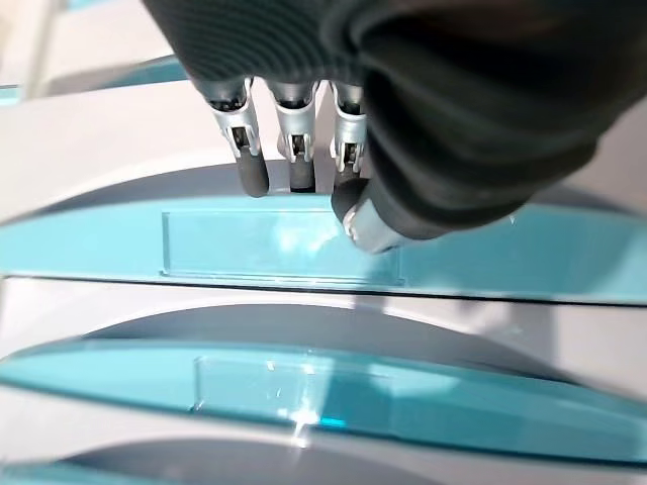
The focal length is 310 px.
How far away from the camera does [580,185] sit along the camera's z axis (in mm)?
114

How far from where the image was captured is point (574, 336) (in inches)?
3.96

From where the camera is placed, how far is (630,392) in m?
0.099

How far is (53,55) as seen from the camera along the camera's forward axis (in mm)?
180

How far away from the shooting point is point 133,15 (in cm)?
16.8
